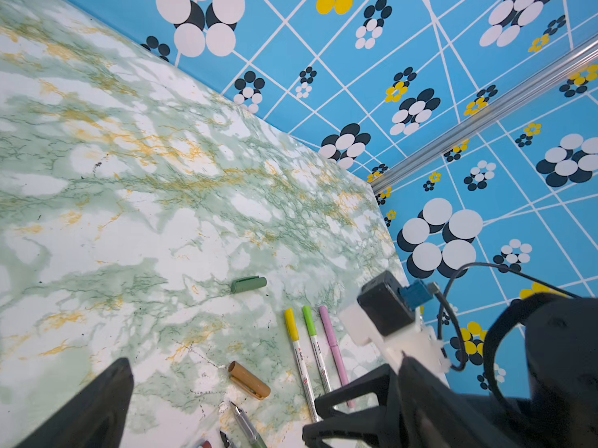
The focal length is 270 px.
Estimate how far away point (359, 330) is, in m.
0.194
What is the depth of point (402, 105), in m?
0.704
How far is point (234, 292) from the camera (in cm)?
35.3
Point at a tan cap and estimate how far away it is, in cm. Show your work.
Pixel: (245, 380)
Edges: (228, 366), (267, 397)
Apparent span = √((267 - 228)² + (397 - 366)²) = 50 px
Real span ≈ 5.9 cm
Depth = focal length × real span / apparent span = 270 × 5.9 / 50 = 31.9 cm
